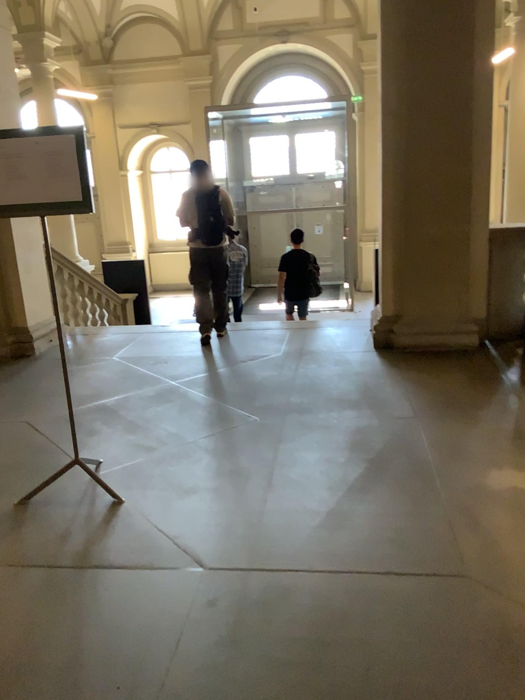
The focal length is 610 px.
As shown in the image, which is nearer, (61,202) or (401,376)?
(61,202)

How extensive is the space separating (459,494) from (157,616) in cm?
153

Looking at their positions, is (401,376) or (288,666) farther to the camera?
(401,376)

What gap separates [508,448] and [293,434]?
1232 millimetres

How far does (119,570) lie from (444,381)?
9.66 feet

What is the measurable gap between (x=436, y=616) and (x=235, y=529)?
0.96 m

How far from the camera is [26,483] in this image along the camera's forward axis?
335 cm

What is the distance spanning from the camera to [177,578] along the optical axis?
2.44 meters

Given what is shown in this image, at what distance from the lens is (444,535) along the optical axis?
2628 millimetres

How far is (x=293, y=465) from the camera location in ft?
11.0

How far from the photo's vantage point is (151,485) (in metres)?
3.23

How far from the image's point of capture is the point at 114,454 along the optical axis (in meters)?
3.63

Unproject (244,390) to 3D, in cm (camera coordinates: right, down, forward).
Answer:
(-13, 31, 464)

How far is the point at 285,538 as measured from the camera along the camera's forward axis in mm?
2665

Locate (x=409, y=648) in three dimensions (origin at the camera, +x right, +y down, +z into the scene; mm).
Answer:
(478, 969, 2005)

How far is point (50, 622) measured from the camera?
224 cm

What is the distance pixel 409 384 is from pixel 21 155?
3.05 metres

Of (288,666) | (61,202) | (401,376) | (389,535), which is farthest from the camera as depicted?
(401,376)

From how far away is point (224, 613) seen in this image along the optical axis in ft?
7.29

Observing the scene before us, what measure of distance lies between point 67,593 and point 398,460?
1.81 m

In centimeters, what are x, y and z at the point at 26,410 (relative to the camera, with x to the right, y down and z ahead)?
(-168, 44, 439)

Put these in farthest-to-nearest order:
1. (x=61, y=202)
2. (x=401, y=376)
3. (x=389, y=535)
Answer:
1. (x=401, y=376)
2. (x=61, y=202)
3. (x=389, y=535)
